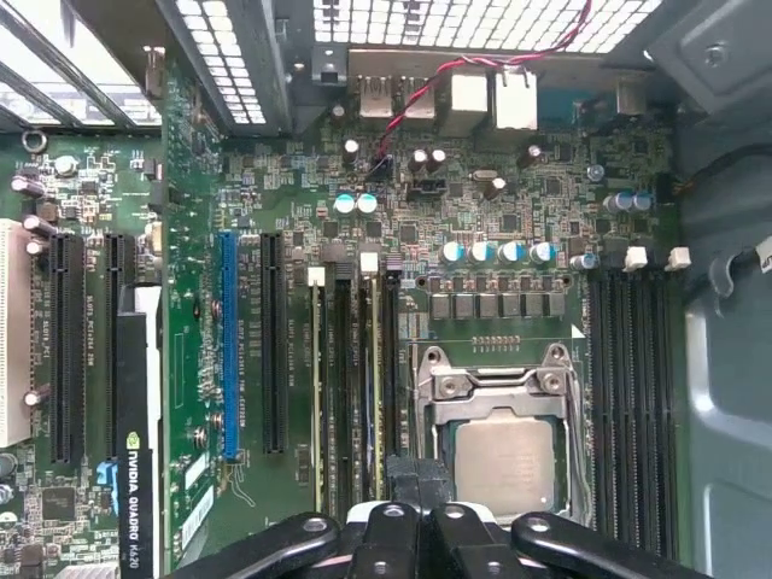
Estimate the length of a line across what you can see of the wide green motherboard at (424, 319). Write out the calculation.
True size ≈ 28.0 cm
Opposite edges: (30, 319), (677, 319)
Apparent size = 677 − 30 = 647 px
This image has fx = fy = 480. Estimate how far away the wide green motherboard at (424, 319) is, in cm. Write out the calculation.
Distance from the camera = focal length × true size ÷ apparent size = 480 × 28.0 ÷ 647 = 20.8 cm
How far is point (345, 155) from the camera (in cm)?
20.0
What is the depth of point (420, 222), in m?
0.209
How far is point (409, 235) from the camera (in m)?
0.208
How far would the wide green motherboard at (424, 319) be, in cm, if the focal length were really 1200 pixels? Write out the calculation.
Distance from the camera = focal length × true size ÷ apparent size = 1200 × 28.0 ÷ 647 = 51.9 cm
